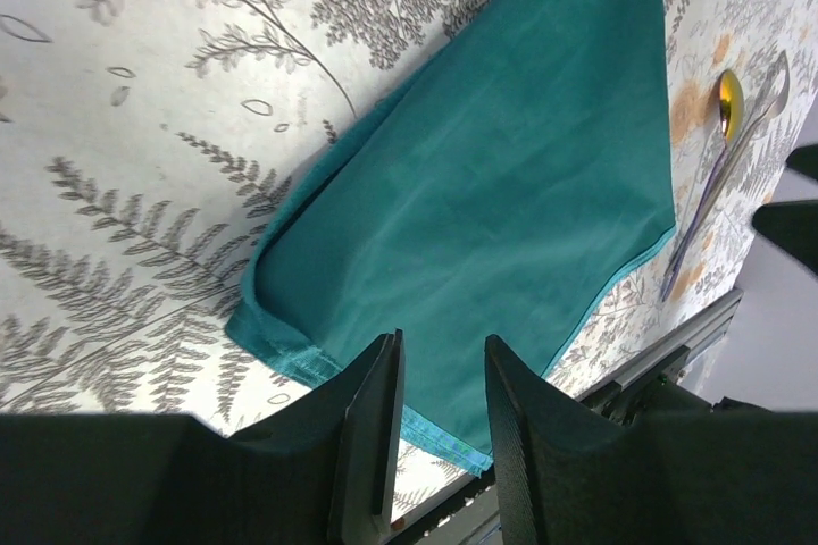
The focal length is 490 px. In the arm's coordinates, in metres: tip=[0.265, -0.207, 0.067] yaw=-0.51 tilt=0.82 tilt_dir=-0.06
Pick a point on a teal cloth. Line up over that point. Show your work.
Teal cloth: at (467, 221)
Where the gripper would land: (353, 281)
Gap right in the picture ~ 0.064 m
Gap up in the picture ~ 0.003 m
Picture right, in the arm's axes = (cos(yaw), sin(yaw)) = (cos(-0.51), sin(-0.51)) = (0.873, -0.488)
Picture up, in the arm's axes = (-sin(yaw), cos(yaw)) = (0.488, 0.873)
Move = gap right * picture right + gap up * picture up = 0.064 * (0.873, -0.488) + 0.003 * (0.488, 0.873) = (0.057, -0.029) m
Goal = tip + move = (0.265, -0.207) + (0.057, -0.029) = (0.322, -0.236) m
Distance to move = sqrt(0.057**2 + (-0.029)**2) = 0.064 m
Already lined up (within 0.02 m)? 0.064 >= 0.02, so no
